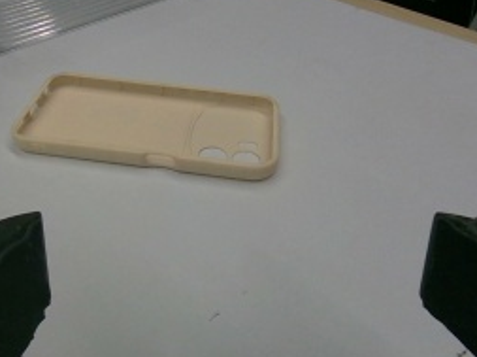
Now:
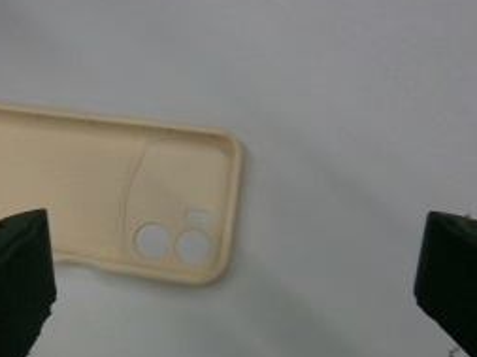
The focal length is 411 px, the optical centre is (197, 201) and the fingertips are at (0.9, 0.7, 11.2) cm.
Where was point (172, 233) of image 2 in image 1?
[229, 152]
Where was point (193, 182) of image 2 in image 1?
[243, 127]
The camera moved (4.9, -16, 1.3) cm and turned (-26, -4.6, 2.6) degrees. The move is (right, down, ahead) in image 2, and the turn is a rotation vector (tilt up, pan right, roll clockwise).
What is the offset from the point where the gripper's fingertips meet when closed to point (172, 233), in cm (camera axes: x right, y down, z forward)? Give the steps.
Match in image 1: (229, 152)
Lens distortion: small
Corrected for the turn = (229, 152) rotated by (26, 4.6, -2.6) degrees = (265, -68)
Shift in y = -68 − 233 = -301 px
Pixels from centre = -68 − 201 = -269 px
Depth = (focal length × move down − pixels from centre × move ahead) ÷ shift = (411 × (-16) − (-269) × 1.3) ÷ (-301) = (-6576 − (-349.7)) ÷ (-301) = -6226.3 ÷ (-301) = 20.7 cm
Right of the camera = (x − centre x) × depth ÷ focal length = (172 − 197) × 20.7 ÷ 411 = -1.3 cm
Down from the camera = (y − centre y) × depth ÷ focal length = (233 − 201) × 20.7 ÷ 411 = 1.6 cm
Offset = (right, down, depth) − fingertips = (-1.3, 1.6, 20.7) − (0.9, 0.7, 11.2) = (-2.2, 0.9, 9.5) cm
Between the fingers? no
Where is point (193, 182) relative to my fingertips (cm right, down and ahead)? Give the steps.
Match in image 1: (243, 127)
Lens distortion: small
Corrected for the turn = (243, 127) rotated by (26, 4.6, -2.6) degrees = (282, -107)
Shift in y = -107 − 182 = -289 px
Pixels from centre = -107 − 201 = -308 px
Depth = (focal length × move down − pixels from centre × move ahead) ÷ shift = (411 × (-16) − (-308) × 1.3) ÷ (-289) = (-6576 − (-400.4)) ÷ (-289) = -6175.6 ÷ (-289) = 21.4 cm
Right of the camera = (x − centre x) × depth ÷ focal length = (193 − 197) × 21.4 ÷ 411 = -0.2 cm
Down from the camera = (y − centre y) × depth ÷ focal length = (182 − 201) × 21.4 ÷ 411 = -1.0 cm
Offset = (right, down, depth) − fingertips = (-0.2, -1.0, 21.4) − (0.9, 0.7, 11.2) = (-1.1, -1.7, 10.2) cm
Between the fingers? no
